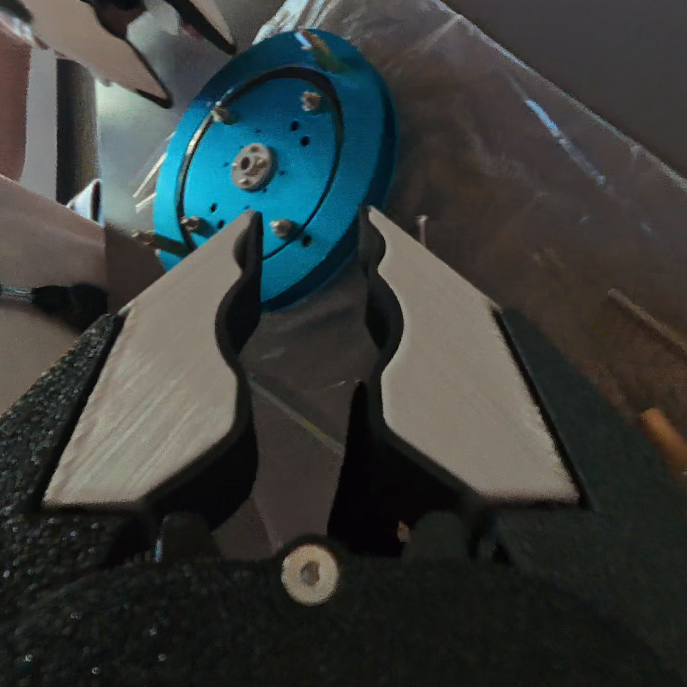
[request] Please tell me the depth of the point at (67, 493) as seen from the camera. Reply in plain English.
[reply] Looks like 2.6 inches.
[request] From this vantage point, how far off is the brass standoff at pixel (673, 442)? Reply in plain English.
[reply] 5.1 inches from the camera.
[request] Is the camera more than 30 inches away from the point at (36, 154)? Reply YES or NO.
[reply] YES
[request] how far away is the disc at pixel (270, 170) from the camera in this shot
Reply in plain English.
[reply] I'd estimate 7.1 inches.
[request] Give the depth of the point at (521, 351) relative to the camera. Reply in plain English.
[reply] 3.5 inches from the camera.
[request] The point at (438, 240) and the point at (667, 403): which of them is farther from the lens? Reply in plain English.
[reply] The point at (438, 240), it's more distant.
